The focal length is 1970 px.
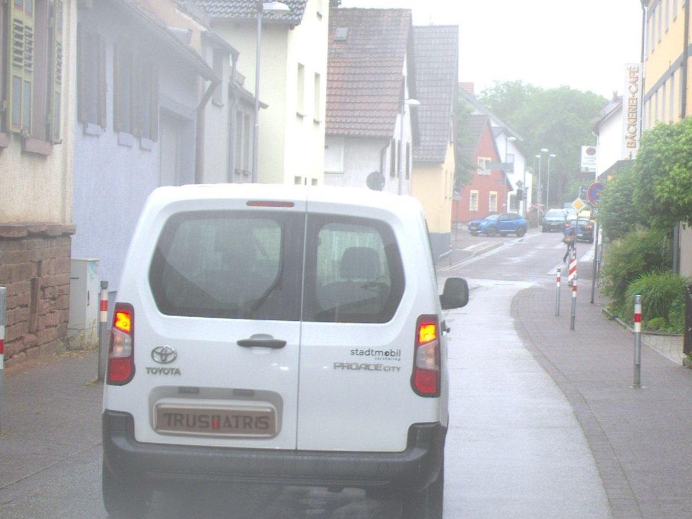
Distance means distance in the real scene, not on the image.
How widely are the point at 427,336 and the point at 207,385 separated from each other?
1093 mm

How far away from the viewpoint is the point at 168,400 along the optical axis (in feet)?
31.5

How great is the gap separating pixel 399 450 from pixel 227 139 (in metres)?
28.7

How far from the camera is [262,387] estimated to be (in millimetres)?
9550

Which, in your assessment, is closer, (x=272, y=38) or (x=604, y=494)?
(x=604, y=494)

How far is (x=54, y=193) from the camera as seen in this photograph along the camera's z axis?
20.3 metres

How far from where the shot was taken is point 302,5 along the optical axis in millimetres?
47155

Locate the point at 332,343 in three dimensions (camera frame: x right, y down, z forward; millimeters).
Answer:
(-65, 406, 9571)

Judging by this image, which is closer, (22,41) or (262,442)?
(262,442)

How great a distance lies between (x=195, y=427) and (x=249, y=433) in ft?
0.87

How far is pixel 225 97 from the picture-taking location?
36.6 meters

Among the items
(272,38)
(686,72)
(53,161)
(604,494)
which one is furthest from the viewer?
(686,72)

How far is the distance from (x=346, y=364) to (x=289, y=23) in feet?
124

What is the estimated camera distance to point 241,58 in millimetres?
39711

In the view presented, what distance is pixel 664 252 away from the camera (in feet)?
129

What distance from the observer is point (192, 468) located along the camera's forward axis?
9.51 meters

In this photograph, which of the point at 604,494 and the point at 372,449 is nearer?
the point at 372,449

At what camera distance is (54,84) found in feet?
67.5

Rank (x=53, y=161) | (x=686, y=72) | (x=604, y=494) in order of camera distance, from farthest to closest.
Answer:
(x=686, y=72) → (x=53, y=161) → (x=604, y=494)

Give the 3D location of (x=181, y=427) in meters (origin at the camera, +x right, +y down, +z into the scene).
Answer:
(-0.80, 0.81, 9.57)

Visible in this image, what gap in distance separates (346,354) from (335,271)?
0.42 meters

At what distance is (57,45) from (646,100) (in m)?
47.4

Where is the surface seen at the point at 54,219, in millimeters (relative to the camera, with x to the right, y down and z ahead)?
(-2980, -403, 20254)
